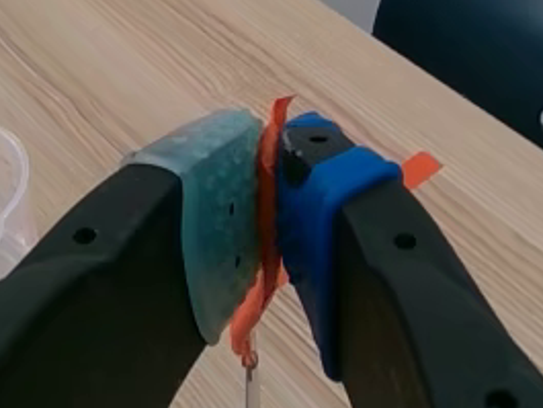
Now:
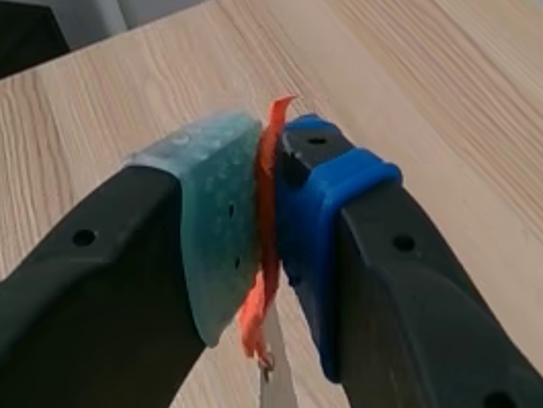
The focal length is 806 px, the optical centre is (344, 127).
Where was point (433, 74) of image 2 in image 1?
out of view
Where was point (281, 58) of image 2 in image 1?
out of view
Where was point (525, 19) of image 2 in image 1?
out of view
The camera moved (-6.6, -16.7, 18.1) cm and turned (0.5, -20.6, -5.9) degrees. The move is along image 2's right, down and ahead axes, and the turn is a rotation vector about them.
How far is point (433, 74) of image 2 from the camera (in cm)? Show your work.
Match in image 1: out of view, so can't triangulate
Estimated depth ≈ 63.1 cm
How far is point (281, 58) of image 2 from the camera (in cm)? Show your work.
Match in image 1: out of view, so can't triangulate
Estimated depth ≈ 67.0 cm
